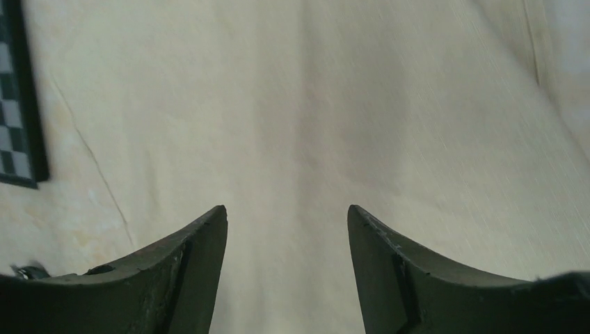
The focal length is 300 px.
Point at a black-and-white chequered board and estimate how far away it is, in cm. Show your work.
Pixel: (17, 152)
Opposite edges: (23, 19), (23, 185)
Span in pixels = 185 − 19 = 166 px
Physical span ≈ 22.7 cm
Distance = focal length × physical span / span in pixels = 300 × 22.7 / 166 = 41.0 cm
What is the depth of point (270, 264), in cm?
30.2
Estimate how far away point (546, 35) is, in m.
0.185
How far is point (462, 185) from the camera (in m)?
0.219
